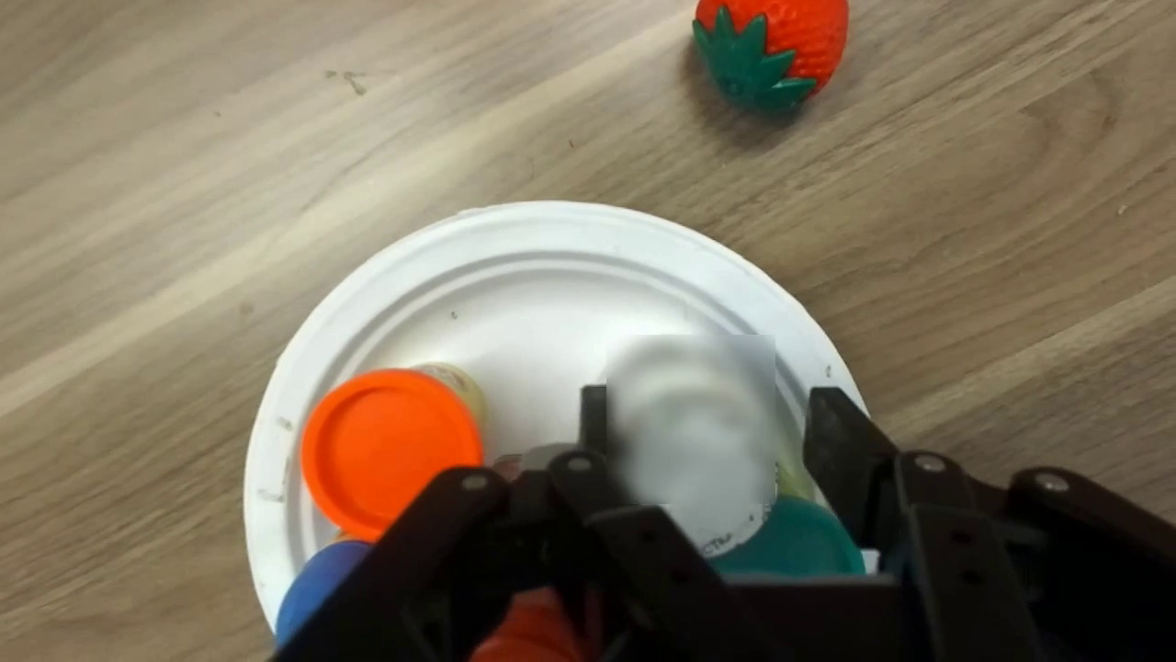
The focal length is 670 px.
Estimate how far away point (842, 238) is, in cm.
23.5
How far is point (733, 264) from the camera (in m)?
0.215
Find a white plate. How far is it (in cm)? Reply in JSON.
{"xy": [512, 292], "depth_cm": 23.4}
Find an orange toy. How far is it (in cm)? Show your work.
Pixel: (769, 42)
Edge pixels: (703, 55), (841, 55)
Apparent size = 841 - 703 = 138 px
True size ≈ 3.9 cm
Depth = focal length * true size / apparent size = 670 * 3.9 / 138 = 18.9 cm
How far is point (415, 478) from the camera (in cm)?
19.6
